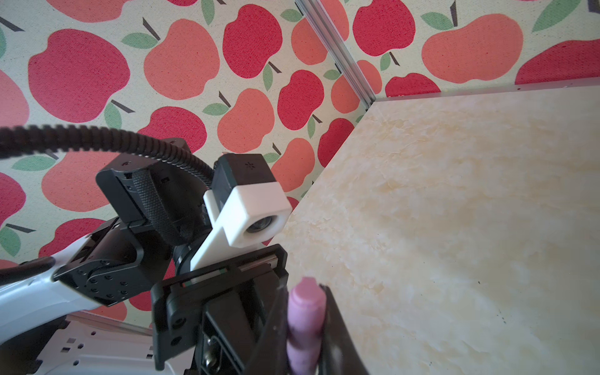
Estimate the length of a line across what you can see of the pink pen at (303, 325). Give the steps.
True size ~ 1.1 cm
Opposite edges: (288, 325), (322, 327)
Apparent size = sqrt((322 - 288)**2 + (327 - 325)**2) = 34 px
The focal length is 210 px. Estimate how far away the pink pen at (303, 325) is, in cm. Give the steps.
Depth = focal length * true size / apparent size = 210 * 1.1 / 34 = 6.8 cm
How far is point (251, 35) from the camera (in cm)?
57.8
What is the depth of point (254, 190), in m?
0.117
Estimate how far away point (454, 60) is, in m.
0.477
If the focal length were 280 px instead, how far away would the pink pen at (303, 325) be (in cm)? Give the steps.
Depth = focal length * true size / apparent size = 280 * 1.1 / 34 = 9.1 cm
